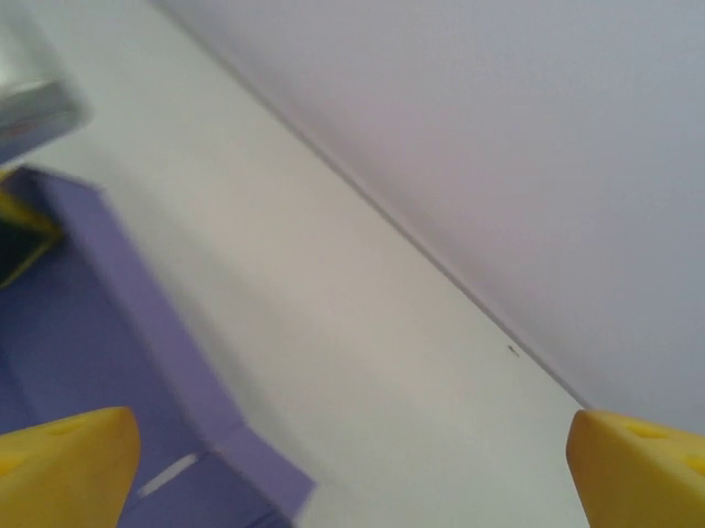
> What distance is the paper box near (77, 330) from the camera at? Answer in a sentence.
The camera is separated from the paper box near (77, 330) by 22.2 cm.
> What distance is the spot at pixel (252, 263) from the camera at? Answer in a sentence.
The camera is separated from the spot at pixel (252, 263) by 39.5 cm.
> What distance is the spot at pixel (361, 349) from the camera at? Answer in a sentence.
The camera is separated from the spot at pixel (361, 349) by 40.3 cm.
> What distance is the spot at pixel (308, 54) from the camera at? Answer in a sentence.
The camera is separated from the spot at pixel (308, 54) by 57.0 cm.
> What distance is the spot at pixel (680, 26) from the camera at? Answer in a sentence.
The camera is separated from the spot at pixel (680, 26) by 39.1 cm.
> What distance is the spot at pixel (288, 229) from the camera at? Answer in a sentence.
The camera is separated from the spot at pixel (288, 229) by 45.1 cm.
